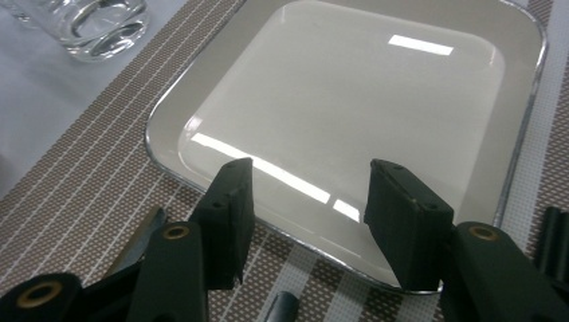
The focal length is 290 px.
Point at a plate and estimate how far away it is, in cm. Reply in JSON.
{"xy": [329, 83], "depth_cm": 15.8}
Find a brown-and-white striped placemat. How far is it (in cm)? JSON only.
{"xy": [75, 205], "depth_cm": 14.6}
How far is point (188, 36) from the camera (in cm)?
19.3
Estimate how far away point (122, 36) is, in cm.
19.5
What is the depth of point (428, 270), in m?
0.072
